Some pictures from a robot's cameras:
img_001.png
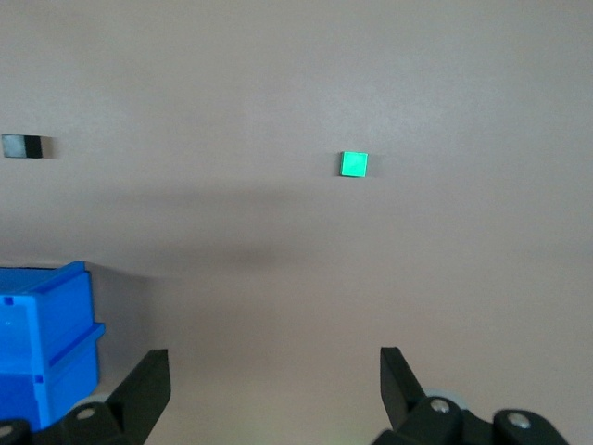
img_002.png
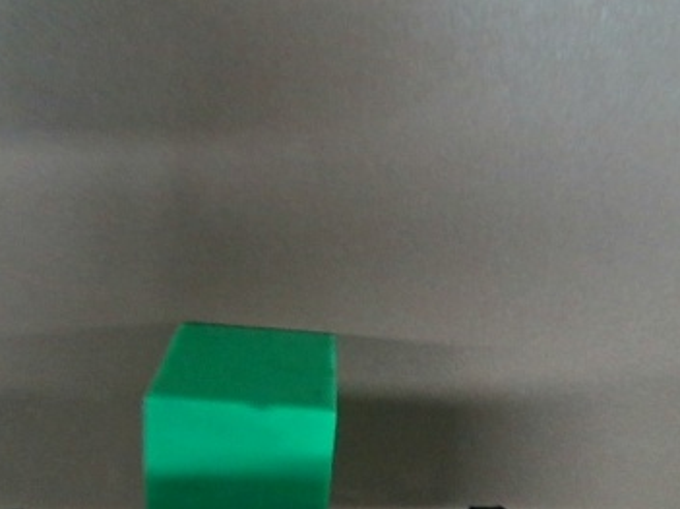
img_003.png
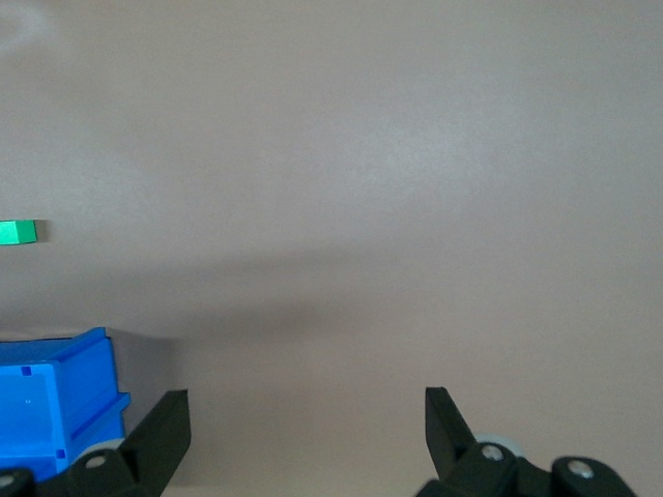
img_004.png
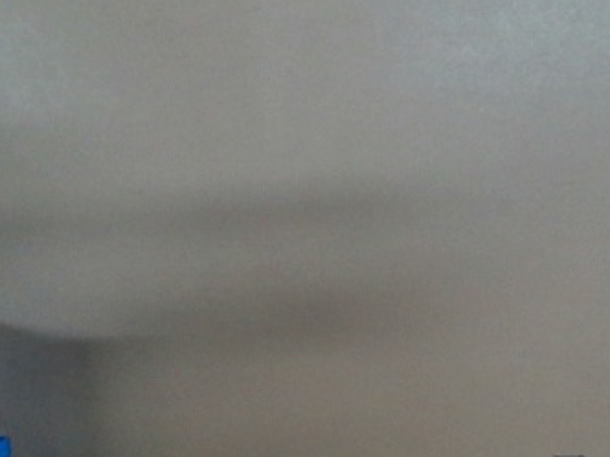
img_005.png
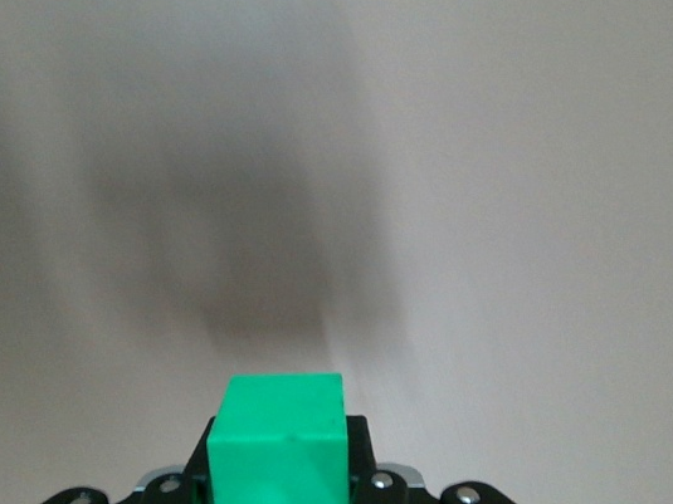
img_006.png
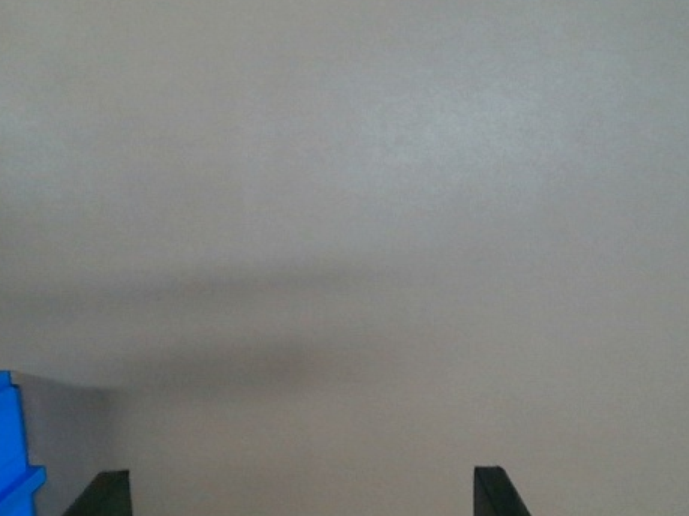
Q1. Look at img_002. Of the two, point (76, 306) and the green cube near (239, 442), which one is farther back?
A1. point (76, 306)

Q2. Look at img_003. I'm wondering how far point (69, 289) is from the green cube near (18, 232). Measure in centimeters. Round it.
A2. 11

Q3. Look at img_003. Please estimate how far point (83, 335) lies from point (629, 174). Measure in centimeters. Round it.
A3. 86

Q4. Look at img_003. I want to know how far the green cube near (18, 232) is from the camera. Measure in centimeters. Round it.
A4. 60

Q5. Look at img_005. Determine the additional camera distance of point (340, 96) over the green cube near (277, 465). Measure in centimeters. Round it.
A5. 10

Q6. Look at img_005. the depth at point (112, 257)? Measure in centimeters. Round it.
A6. 21

